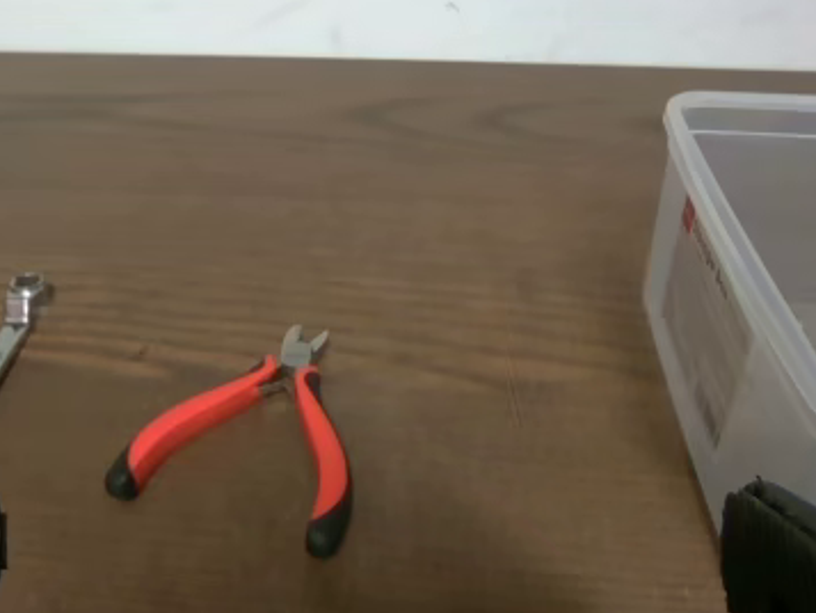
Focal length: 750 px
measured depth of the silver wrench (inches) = 13.6
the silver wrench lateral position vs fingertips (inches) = 6.1 left
